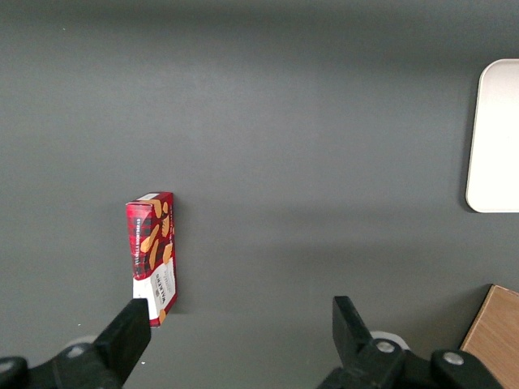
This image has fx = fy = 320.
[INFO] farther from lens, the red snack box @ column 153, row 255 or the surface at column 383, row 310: surface at column 383, row 310
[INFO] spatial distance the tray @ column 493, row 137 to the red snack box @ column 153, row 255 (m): 0.60
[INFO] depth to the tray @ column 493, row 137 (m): 0.54
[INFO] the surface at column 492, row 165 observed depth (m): 0.54
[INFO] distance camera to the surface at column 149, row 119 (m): 0.52
